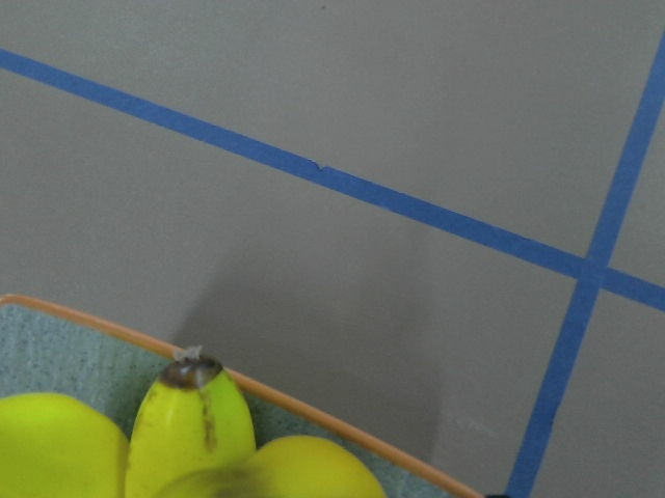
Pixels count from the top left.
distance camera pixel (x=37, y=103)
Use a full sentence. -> From the lens, pixel (x=37, y=103) is about 25.5 cm away.
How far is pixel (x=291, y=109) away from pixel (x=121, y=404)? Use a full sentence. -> The vector from pixel (x=291, y=109) to pixel (x=121, y=404) has a length of 15.3 cm.
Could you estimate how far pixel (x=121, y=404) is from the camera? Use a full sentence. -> From the lens, pixel (x=121, y=404) is about 17.2 cm away.
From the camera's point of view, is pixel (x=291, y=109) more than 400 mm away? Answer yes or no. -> No.
